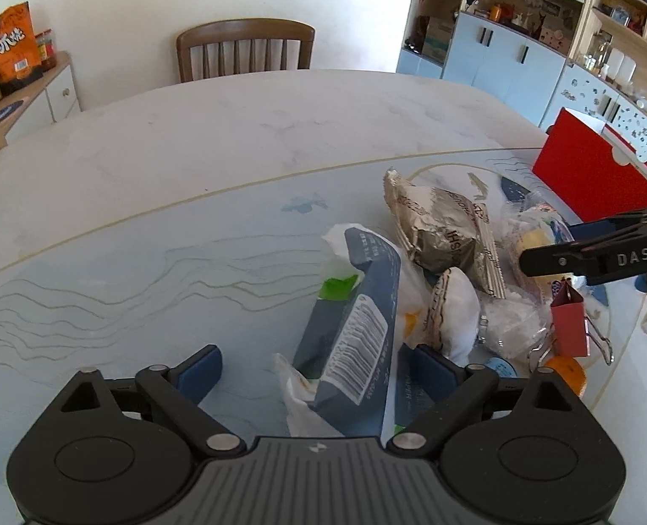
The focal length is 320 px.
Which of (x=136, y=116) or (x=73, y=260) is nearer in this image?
(x=73, y=260)

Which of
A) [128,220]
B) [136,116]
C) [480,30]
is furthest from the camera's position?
[480,30]

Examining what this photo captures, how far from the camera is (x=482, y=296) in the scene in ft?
0.562

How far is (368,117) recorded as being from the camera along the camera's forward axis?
355mm

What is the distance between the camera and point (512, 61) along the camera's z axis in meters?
1.557

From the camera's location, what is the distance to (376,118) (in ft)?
1.169

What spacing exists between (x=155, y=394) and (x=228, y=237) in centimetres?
14.0

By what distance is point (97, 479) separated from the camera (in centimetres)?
3.7

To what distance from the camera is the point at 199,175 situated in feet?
0.795

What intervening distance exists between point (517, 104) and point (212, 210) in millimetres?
2313

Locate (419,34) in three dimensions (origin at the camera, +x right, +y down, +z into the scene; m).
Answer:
(0.882, -2.076, 2.207)

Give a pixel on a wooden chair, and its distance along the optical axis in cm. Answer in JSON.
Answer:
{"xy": [246, 31], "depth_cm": 76.8}

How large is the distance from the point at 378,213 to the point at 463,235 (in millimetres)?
79

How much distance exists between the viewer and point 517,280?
0.204 meters

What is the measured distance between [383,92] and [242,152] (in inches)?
11.20

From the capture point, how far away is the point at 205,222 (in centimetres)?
20.8

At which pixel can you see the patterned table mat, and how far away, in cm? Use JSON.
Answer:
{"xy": [150, 262], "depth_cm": 18.0}

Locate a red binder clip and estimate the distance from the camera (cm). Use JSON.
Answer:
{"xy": [567, 324], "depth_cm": 15.3}

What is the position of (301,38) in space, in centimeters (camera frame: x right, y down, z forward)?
(-6.6, -72.5, 82.8)

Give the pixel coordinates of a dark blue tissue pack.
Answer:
(350, 329)
